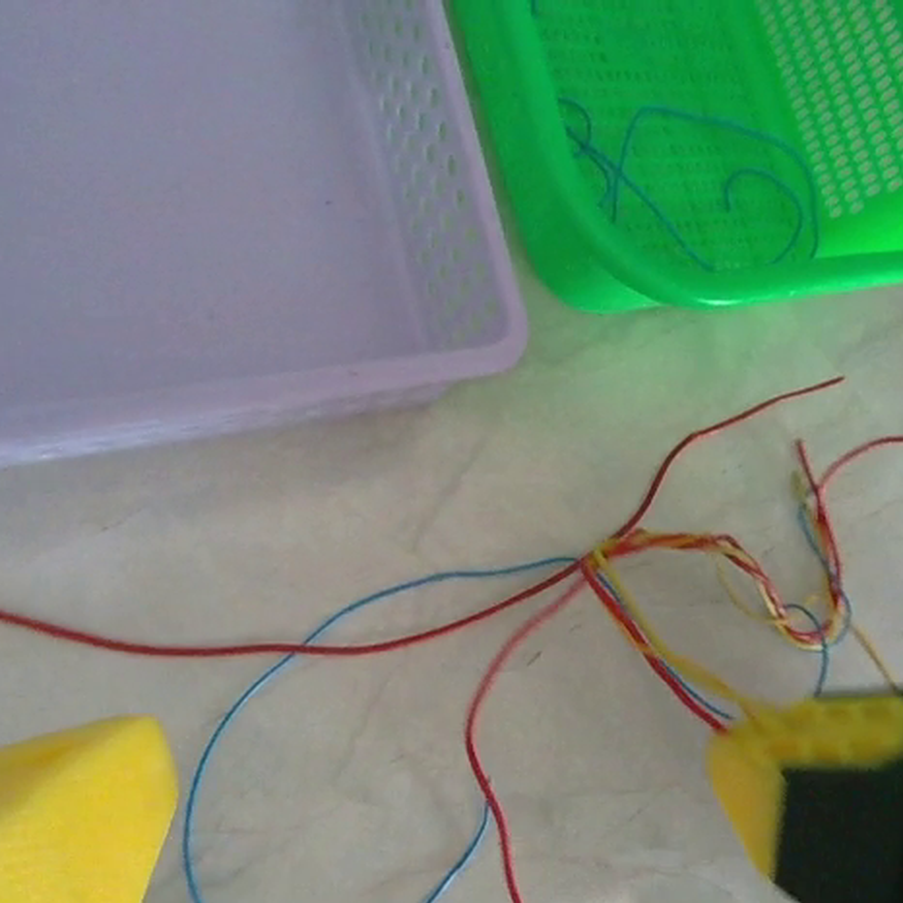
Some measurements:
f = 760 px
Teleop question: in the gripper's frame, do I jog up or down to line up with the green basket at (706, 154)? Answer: up
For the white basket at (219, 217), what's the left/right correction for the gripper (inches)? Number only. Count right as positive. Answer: -5.4
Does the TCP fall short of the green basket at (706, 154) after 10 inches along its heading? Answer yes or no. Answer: yes
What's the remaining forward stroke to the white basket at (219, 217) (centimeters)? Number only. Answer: 26.3
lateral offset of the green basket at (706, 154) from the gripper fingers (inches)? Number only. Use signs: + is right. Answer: 3.6
